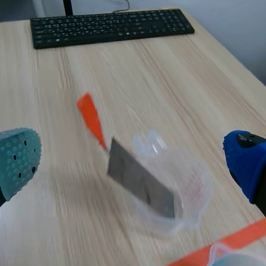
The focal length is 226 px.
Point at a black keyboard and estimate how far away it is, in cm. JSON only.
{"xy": [110, 26], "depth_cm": 58.8}
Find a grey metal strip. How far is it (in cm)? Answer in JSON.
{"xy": [139, 179], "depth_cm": 25.8}
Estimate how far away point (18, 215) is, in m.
0.29
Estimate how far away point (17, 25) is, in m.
0.58
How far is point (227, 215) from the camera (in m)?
0.32
